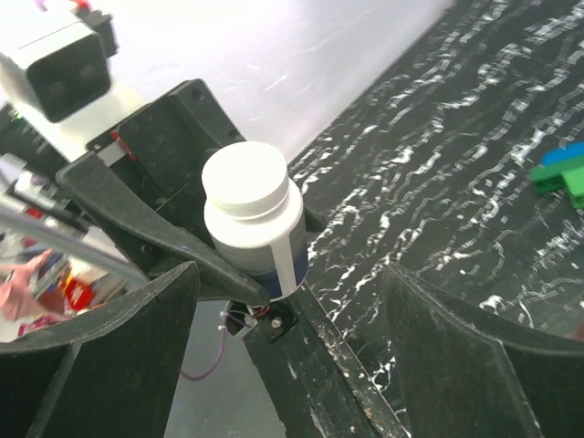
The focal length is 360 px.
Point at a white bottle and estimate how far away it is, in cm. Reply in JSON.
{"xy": [254, 205], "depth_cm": 15.3}
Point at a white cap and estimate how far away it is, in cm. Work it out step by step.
Position in the image: (244, 177)
Endpoints: (205, 189), (286, 169)
Apparent span = √((286 − 205)² + (189 − 169)²) = 83 px
Physical span ≈ 3.7 cm
Depth = focal length × physical span ÷ apparent span = 360 × 3.7 ÷ 83 = 16.0 cm
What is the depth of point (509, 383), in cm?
6.1
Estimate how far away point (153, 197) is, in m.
0.226
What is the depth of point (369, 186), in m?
0.679
